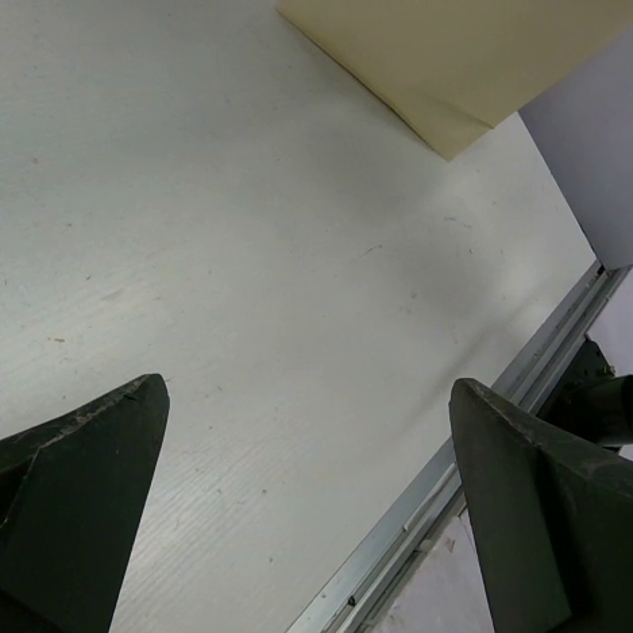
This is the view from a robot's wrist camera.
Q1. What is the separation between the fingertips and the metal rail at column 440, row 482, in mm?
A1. 280

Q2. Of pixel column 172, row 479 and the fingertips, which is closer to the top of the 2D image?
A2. the fingertips

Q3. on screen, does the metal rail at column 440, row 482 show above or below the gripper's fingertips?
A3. below

